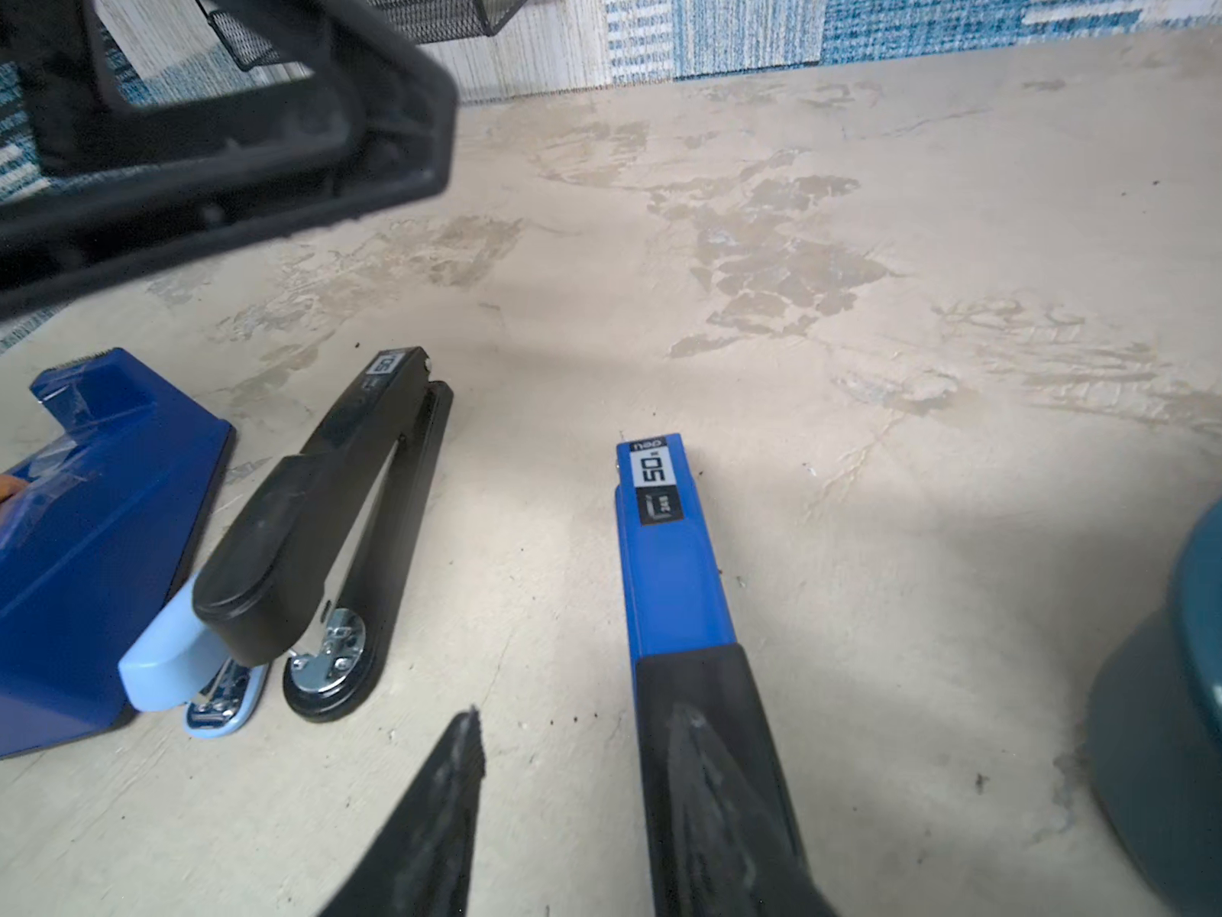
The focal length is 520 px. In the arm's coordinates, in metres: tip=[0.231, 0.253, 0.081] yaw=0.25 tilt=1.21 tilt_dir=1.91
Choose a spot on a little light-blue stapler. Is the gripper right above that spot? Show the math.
Little light-blue stapler: pixel (166, 659)
Where the gripper would land: (626, 817)
Error right in the image ≈ -0.140 m
Error up in the image ≈ 0.040 m
Image right, in the arm's axes = (cos(yaw), sin(yaw)) = (cos(0.25), sin(0.25)) = (0.969, 0.247)
Image up, in the arm's axes = (-sin(yaw), cos(yaw)) = (-0.247, 0.969)
Move = error right · image right + error up · image up = -0.140 · (0.969, 0.247) + 0.040 · (-0.247, 0.969) = (-0.146, 0.004) m
Target = tip + move = (0.231, 0.253) + (-0.146, 0.004) = (0.085, 0.257) m
Length of the move = √((-0.146)² + 0.004²) = 0.146 m
Lined up (within 0.02 m)? 0.146 ≥ 0.02, so no
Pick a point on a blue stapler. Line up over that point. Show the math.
Blue stapler: pixel (674, 556)
Where the gripper would land: (626, 817)
Error right in the image ≈ 0.023 m
Error up in the image ≈ 0.051 m
Image right, in the arm's axes = (cos(yaw), sin(yaw)) = (cos(0.25), sin(0.25)) = (0.969, 0.247)
Image up, in the arm's axes = (-sin(yaw), cos(yaw)) = (-0.247, 0.969)
Move = error right · image right + error up · image up = 0.023 · (0.969, 0.247) + 0.051 · (-0.247, 0.969) = (0.010, 0.055) m
Target = tip + move = (0.231, 0.253) + (0.010, 0.055) = (0.241, 0.308) m
Length of the move = √(0.010² + 0.055²) = 0.056 m
Lined up before the move (within 0.02 m)? 0.056 ≥ 0.02, so no
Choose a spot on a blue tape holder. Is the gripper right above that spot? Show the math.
Blue tape holder: pixel (33, 571)
Where the gripper would land: (626, 817)
Error right in the image ≈ -0.194 m
Error up in the image ≈ 0.066 m
Image right, in the arm's axes = (cos(yaw), sin(yaw)) = (cos(0.25), sin(0.25)) = (0.969, 0.247)
Image up, in the arm's axes = (-sin(yaw), cos(yaw)) = (-0.247, 0.969)
Move = error right · image right + error up · image up = -0.194 · (0.969, 0.247) + 0.066 · (-0.247, 0.969) = (-0.204, 0.016) m
Target = tip + move = (0.231, 0.253) + (-0.204, 0.016) = (0.027, 0.269) m
Length of the move = √((-0.204)² + 0.016²) = 0.205 m
Lined up (within 0.02 m)? 0.205 ≥ 0.02, so no
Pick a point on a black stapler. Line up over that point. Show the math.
Black stapler: pixel (343, 509)
Where the gripper would land: (626, 817)
Error right in the image ≈ -0.090 m
Error up in the image ≈ 0.085 m
Image right, in the arm's axes = (cos(yaw), sin(yaw)) = (cos(0.25), sin(0.25)) = (0.969, 0.247)
Image up, in the arm's axes = (-sin(yaw), cos(yaw)) = (-0.247, 0.969)
Move = error right · image right + error up · image up = -0.090 · (0.969, 0.247) + 0.085 · (-0.247, 0.969) = (-0.108, 0.060) m
Target = tip + move = (0.231, 0.253) + (-0.108, 0.060) = (0.123, 0.313) m
Length of the move = √((-0.108)² + 0.060²) = 0.124 m
Lined up before the move (within 0.02 m)? 0.124 ≥ 0.02, so no
